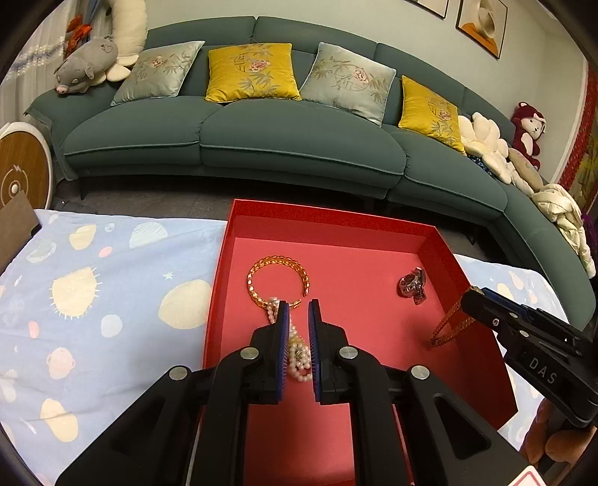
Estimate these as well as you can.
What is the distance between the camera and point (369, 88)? The depth is 0.849 meters.
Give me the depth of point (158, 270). Around 0.191 meters.
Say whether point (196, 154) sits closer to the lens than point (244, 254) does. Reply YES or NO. NO
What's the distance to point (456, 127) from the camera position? Roughly 0.926 meters.
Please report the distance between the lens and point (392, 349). Approximately 0.184 meters.
